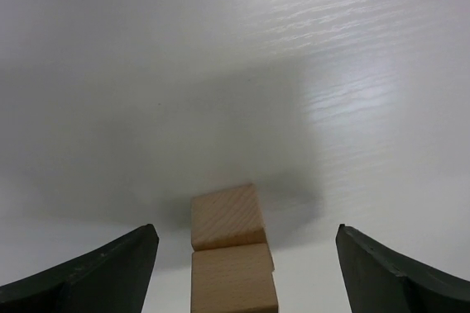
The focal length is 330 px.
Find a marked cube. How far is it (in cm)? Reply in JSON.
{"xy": [233, 294], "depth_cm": 11.3}
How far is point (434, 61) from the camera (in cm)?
12.7
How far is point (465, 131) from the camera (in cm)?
15.0
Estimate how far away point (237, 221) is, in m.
0.134
